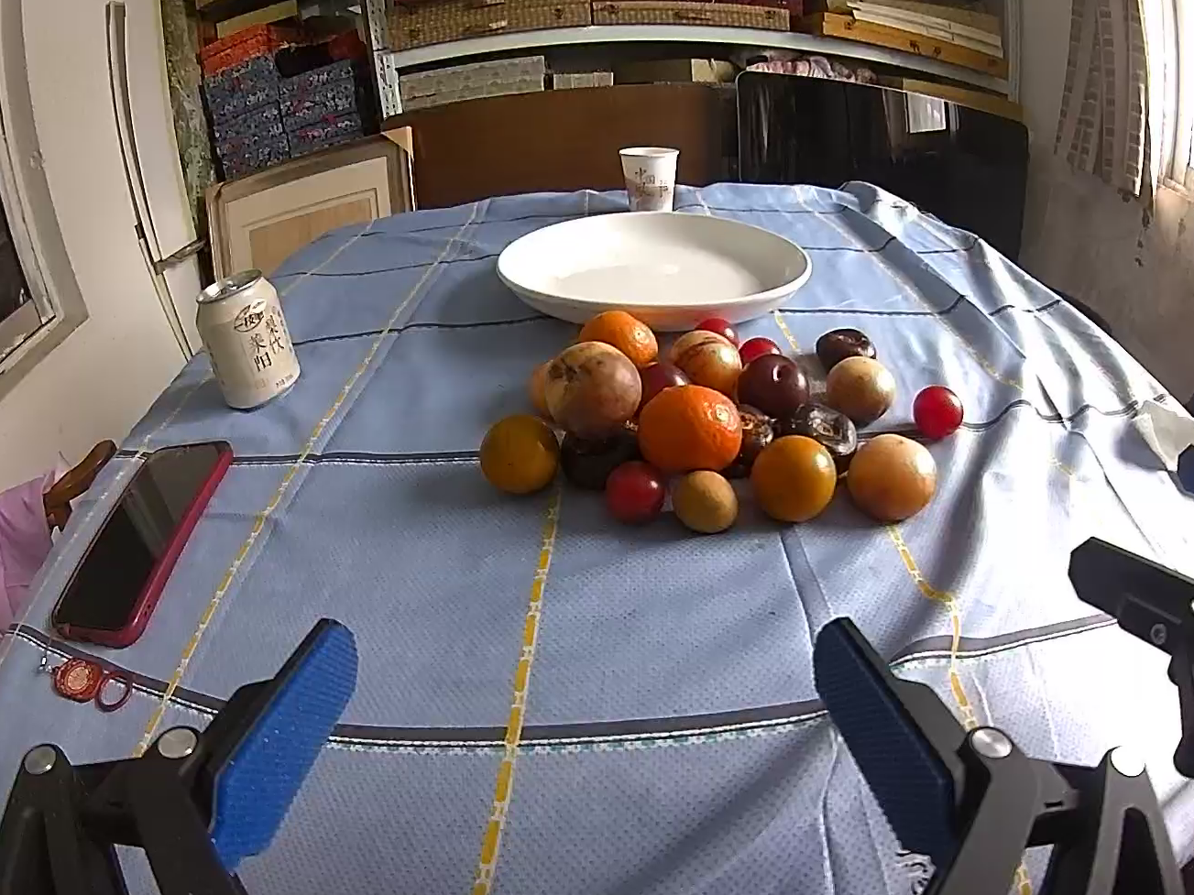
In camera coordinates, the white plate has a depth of 48.4 cm.
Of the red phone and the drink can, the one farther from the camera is the drink can.
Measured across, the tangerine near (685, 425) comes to 4.5 cm.
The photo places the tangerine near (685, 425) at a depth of 23.5 cm.
